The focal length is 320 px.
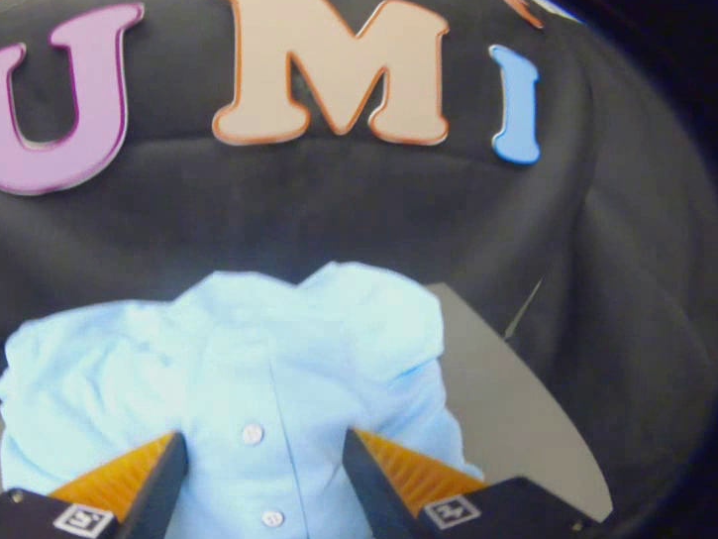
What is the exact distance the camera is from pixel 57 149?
0.241 meters

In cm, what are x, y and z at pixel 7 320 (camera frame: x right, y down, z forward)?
(-58.2, 7.6, 29.7)

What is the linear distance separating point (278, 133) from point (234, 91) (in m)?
0.083

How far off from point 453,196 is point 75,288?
0.627m

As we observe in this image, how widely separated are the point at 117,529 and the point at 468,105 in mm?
610

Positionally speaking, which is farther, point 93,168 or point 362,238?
point 362,238

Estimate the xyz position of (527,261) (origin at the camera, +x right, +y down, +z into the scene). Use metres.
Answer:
(0.418, -0.037, 0.722)

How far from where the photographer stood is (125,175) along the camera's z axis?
0.307 m

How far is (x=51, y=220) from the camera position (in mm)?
283

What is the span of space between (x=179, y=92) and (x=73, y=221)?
0.780 ft

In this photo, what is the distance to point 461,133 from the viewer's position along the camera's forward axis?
0.465 metres

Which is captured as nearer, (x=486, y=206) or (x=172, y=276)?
(x=172, y=276)

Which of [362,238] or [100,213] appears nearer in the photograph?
[100,213]

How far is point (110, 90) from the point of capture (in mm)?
237

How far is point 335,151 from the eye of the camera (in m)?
0.408

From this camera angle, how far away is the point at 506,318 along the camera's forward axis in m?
0.833

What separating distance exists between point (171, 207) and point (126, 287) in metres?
0.162

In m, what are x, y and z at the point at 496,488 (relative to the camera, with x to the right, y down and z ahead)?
(0.049, 0.071, 0.071)

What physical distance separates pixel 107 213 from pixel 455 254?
1.887ft

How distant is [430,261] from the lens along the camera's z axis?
58.8cm

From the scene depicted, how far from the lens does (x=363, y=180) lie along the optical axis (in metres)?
0.450
